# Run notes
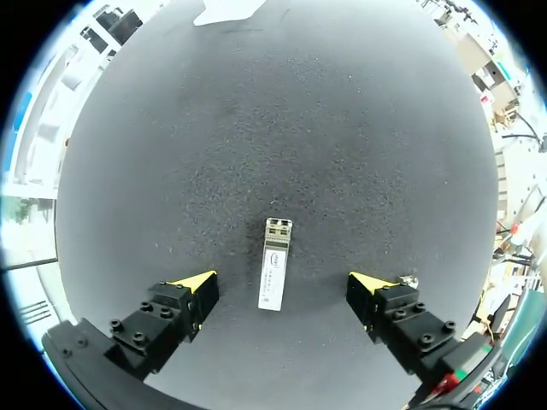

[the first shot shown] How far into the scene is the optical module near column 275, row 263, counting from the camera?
3.7 inches.
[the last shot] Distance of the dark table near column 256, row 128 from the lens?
4.2 inches.
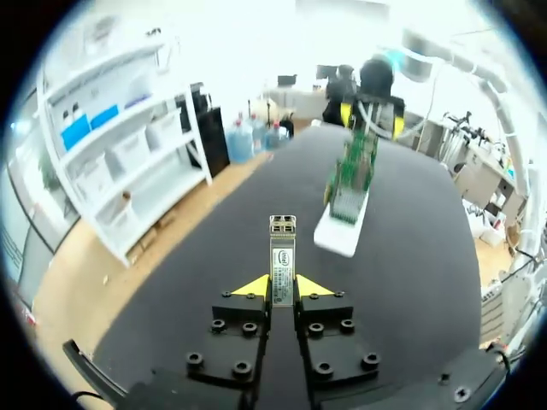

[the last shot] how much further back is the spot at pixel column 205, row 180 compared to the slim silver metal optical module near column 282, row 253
66.1 inches.
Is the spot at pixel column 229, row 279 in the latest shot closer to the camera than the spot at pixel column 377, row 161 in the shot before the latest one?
Nope.
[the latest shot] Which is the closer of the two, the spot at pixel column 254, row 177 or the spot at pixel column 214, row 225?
The spot at pixel column 214, row 225.
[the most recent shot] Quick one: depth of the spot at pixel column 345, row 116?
11.7 inches.
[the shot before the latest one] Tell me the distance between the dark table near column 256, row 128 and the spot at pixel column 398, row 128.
4.1 inches.
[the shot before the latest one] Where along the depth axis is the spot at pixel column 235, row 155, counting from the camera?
4.1 inches.
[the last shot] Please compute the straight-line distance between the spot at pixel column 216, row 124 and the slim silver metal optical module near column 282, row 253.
71.8 inches.
